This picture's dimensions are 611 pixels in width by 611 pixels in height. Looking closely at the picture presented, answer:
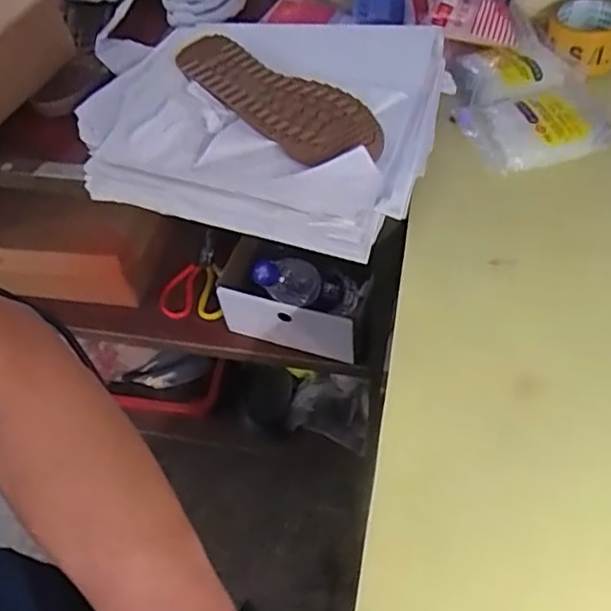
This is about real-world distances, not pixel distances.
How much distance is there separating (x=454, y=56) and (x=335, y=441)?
27.39 inches

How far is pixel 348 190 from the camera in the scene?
0.648 metres

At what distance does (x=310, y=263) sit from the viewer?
2.719 feet

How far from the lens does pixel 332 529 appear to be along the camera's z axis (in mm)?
1152

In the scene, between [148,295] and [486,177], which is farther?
[148,295]

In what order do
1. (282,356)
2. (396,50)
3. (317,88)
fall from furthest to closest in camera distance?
1. (282,356)
2. (396,50)
3. (317,88)

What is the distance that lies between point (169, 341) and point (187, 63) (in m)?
0.405

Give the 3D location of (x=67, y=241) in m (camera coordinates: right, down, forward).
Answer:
(-0.341, -0.091, 0.915)

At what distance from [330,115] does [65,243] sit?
457 millimetres

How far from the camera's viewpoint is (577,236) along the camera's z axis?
0.636 meters

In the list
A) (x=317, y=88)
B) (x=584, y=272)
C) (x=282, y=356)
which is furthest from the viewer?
(x=282, y=356)

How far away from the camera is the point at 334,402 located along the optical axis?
1.166 m

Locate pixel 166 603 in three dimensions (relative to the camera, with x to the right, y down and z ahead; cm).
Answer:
(-7.0, 14.9, 32.0)

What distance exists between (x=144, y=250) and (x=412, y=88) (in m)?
0.452

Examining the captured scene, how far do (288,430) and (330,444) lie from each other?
82 mm

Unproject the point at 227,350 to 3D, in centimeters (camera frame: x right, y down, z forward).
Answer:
(-11.6, 6.8, 95.1)

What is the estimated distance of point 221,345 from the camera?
0.956 m

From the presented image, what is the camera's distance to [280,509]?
1182 millimetres

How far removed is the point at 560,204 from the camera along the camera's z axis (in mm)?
644

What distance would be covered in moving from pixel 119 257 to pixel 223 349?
7.90 inches

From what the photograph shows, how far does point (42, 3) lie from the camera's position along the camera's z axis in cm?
82.9

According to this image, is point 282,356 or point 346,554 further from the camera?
point 346,554

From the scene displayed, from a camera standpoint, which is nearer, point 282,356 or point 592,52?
point 592,52
